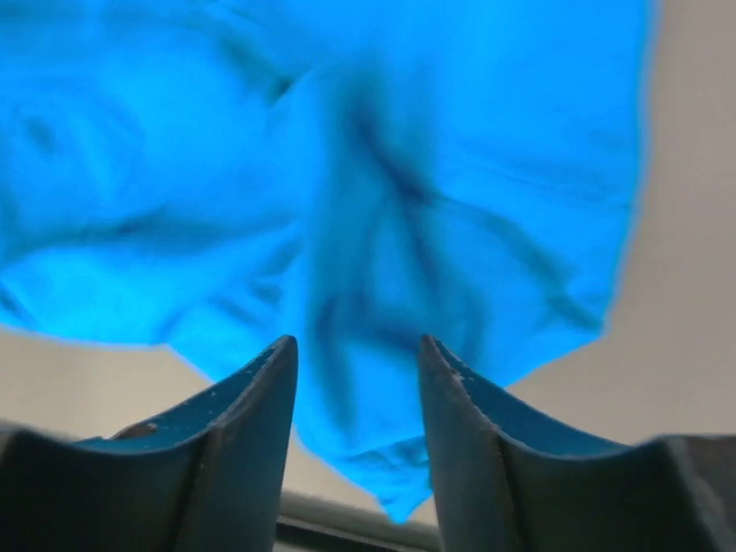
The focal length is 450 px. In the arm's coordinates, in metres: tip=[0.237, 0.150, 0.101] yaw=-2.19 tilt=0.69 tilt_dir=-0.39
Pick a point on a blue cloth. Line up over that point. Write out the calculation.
Blue cloth: pixel (357, 177)
Going straight down, the gripper lands at: (385, 291)
Gap right in the image ≈ -0.014 m
Gap up in the image ≈ 0.054 m
Image right, in the arm's axes = (cos(yaw), sin(yaw)) = (cos(-2.19), sin(-2.19)) = (-0.580, -0.814)
Image up, in the arm's axes = (-sin(yaw), cos(yaw)) = (0.814, -0.580)
Move = gap right * image right + gap up * image up = -0.014 * (-0.580, -0.814) + 0.054 * (0.814, -0.580) = (0.052, -0.020) m
Target = tip + move = (0.237, 0.150) + (0.052, -0.020) = (0.289, 0.130) m
Length of the move = sqrt(0.052^2 + (-0.020)^2) = 0.056 m
Lined up to begin with (within 0.02 m)? 0.056 >= 0.02, so no
